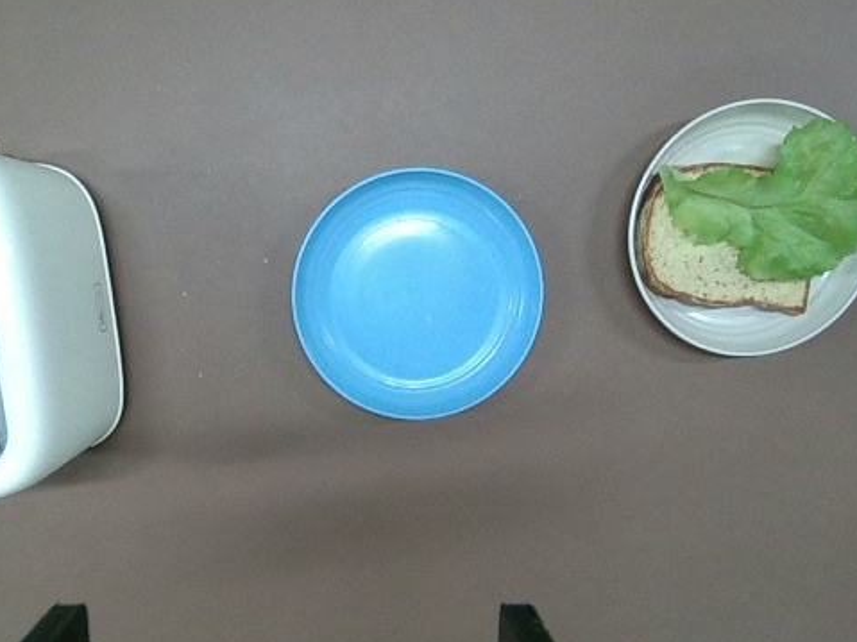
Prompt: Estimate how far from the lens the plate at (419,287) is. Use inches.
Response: about 22.2 inches

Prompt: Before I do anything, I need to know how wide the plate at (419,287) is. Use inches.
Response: about 7.8 inches

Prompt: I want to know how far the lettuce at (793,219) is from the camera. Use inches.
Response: about 21.1 inches

